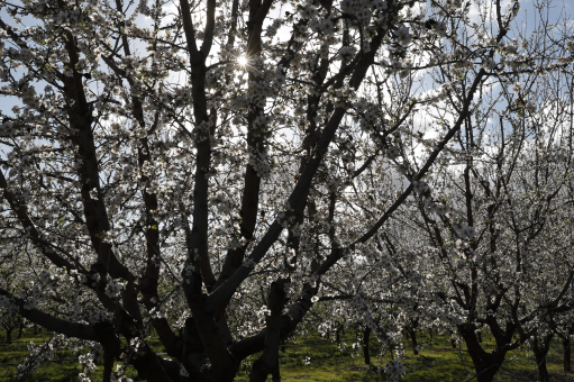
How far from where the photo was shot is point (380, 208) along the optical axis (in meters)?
6.37

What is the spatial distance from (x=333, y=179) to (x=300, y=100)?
141cm

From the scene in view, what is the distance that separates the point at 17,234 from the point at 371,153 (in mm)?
4334

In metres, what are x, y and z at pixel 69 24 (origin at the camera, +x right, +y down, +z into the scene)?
(-2.26, -1.73, 4.96)

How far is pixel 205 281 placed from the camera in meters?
6.78

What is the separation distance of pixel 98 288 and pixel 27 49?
8.87 ft

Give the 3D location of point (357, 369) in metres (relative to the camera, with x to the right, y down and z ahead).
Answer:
(3.75, 9.39, 24.51)

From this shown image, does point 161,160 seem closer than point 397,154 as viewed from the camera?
No

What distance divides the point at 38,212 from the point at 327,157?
14.5 feet

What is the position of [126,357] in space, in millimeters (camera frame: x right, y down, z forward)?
(-1766, 1838, 5209)

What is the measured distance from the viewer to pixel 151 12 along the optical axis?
780cm

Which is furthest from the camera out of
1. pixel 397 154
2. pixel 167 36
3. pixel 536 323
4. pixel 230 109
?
pixel 536 323

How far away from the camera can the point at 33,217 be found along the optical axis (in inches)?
261

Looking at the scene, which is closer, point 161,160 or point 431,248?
point 161,160

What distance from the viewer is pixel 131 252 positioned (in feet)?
36.3

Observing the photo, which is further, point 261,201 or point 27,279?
point 27,279

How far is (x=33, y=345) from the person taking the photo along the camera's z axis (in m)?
5.93

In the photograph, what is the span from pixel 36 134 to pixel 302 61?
3.66 metres

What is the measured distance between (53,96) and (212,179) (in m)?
2.52

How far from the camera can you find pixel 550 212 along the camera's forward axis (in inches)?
370

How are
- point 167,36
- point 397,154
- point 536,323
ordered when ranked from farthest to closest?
point 536,323 → point 167,36 → point 397,154

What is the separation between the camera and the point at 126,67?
6.30 metres

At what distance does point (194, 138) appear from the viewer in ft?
16.4
